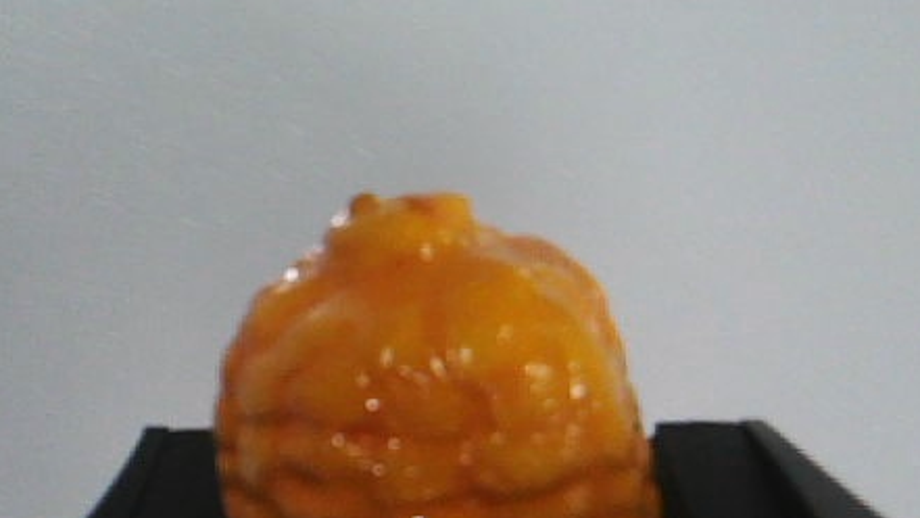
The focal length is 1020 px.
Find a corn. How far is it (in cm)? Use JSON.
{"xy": [434, 462], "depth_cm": 8.6}
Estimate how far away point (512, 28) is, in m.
0.249
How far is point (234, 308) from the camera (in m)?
0.234
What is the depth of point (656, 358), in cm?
24.7
